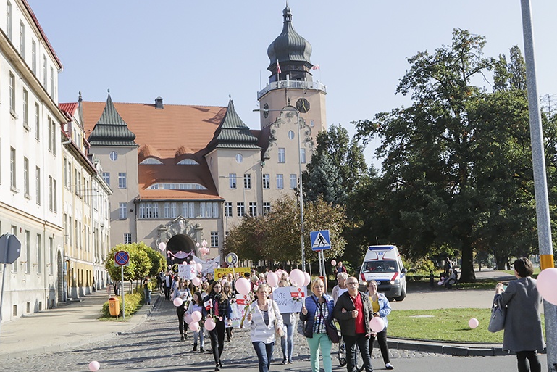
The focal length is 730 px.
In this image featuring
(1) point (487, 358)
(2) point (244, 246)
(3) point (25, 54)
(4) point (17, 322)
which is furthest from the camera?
(2) point (244, 246)

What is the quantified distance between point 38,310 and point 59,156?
406 inches

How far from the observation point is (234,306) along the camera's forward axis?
23062 millimetres

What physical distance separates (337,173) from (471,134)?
33.0 meters

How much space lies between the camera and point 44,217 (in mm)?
36015

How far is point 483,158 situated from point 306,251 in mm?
12517

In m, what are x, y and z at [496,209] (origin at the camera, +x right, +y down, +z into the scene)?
(12.87, 1.37, 43.61)

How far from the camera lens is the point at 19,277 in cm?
2970

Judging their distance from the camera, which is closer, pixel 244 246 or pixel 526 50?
pixel 526 50

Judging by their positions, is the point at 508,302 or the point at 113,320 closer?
the point at 508,302

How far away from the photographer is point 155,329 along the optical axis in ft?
80.0

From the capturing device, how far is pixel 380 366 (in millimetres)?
13293

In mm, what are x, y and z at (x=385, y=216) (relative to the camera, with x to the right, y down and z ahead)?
(7292, 2072, 50098)

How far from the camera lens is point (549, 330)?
8.75 meters

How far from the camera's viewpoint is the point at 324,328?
38.5 feet

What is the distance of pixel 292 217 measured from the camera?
48.2m

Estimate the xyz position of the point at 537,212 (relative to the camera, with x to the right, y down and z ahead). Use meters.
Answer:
(3.24, 0.34, 9.23)

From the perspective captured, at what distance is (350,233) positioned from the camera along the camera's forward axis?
174ft

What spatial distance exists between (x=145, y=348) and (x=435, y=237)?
3233cm

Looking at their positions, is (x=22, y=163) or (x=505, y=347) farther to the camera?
(x=22, y=163)

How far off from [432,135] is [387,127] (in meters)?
3.82

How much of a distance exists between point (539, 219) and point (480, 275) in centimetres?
6027

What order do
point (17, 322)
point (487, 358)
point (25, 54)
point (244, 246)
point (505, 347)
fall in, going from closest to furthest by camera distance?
point (505, 347) < point (487, 358) < point (17, 322) < point (25, 54) < point (244, 246)
